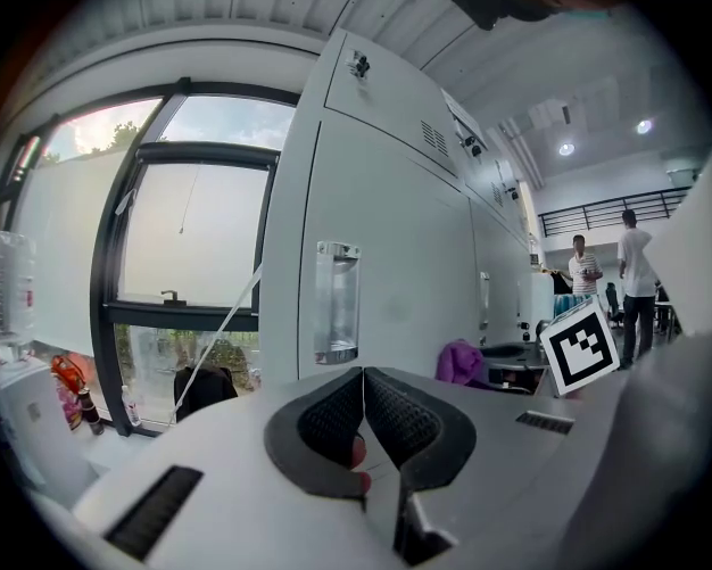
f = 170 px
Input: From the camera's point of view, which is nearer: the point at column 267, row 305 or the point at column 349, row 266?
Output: the point at column 267, row 305
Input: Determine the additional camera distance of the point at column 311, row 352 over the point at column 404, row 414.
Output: around 70 mm
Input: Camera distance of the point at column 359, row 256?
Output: around 163 mm
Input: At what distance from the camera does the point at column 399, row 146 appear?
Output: around 200 mm
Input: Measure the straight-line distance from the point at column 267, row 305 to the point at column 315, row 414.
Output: around 90 mm
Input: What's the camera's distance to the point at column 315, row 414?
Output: around 63 mm
